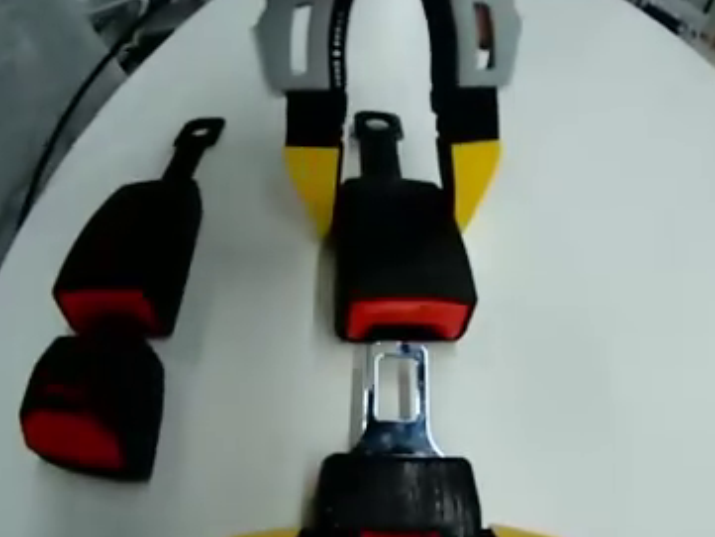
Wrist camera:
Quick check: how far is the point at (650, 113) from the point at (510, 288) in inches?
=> 13.9 in
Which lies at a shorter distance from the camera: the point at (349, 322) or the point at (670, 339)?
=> the point at (349, 322)
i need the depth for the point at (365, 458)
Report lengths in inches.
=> 4.6 in
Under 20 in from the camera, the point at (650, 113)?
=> yes
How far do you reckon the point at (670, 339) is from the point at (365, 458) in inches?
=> 6.8 in
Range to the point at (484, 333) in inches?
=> 6.5 in
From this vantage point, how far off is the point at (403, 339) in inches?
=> 6.1 in
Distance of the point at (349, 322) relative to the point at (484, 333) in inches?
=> 2.3 in
